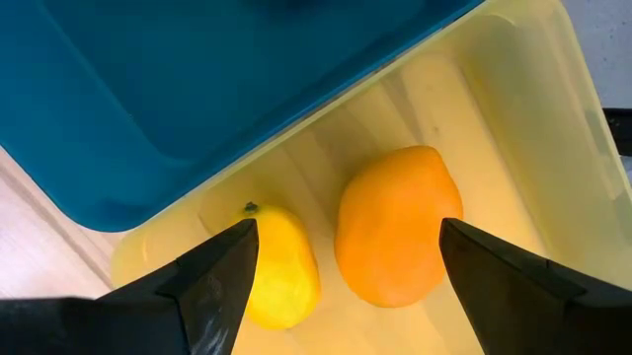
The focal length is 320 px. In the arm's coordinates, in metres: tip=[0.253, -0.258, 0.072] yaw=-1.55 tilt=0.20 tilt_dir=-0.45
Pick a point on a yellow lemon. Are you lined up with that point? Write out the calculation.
Yellow lemon: at (283, 299)
Spot straight below the gripper: (338, 209)
Error right in the image ≈ -0.025 m
Error up in the image ≈ -0.043 m
Image right, in the arm's axes = (cos(yaw), sin(yaw)) = (cos(-1.55), sin(-1.55)) = (0.021, -1.000)
Image up, in the arm's axes = (-sin(yaw), cos(yaw)) = (1.000, 0.021)
Move = error right × image right + error up × image up = -0.025 × (0.021, -1.000) + (-0.043) × (1.000, 0.021) = (-0.044, 0.024) m
Target = tip + move = (0.253, -0.258) + (-0.044, 0.024) = (0.209, -0.234) m
Length of the move = √((-0.044)² + 0.024²) = 0.050 m
Lined up (within 0.02 m)? 0.050 ≥ 0.02, so no
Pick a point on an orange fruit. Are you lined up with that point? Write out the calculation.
Orange fruit: at (400, 196)
Spot straight below the gripper: (338, 209)
Error right in the image ≈ 0.024 m
Error up in the image ≈ 0.007 m
Image right, in the arm's axes = (cos(yaw), sin(yaw)) = (cos(-1.55), sin(-1.55)) = (0.021, -1.000)
Image up, in the arm's axes = (-sin(yaw), cos(yaw)) = (1.000, 0.021)
Move = error right × image right + error up × image up = 0.024 × (0.021, -1.000) + 0.007 × (1.000, 0.021) = (0.008, -0.024) m
Target = tip + move = (0.253, -0.258) + (0.008, -0.024) = (0.261, -0.282) m
Length of the move = √(0.008² + (-0.024)²) = 0.025 m
Lined up (within 0.02 m)? 0.025 ≥ 0.02, so no
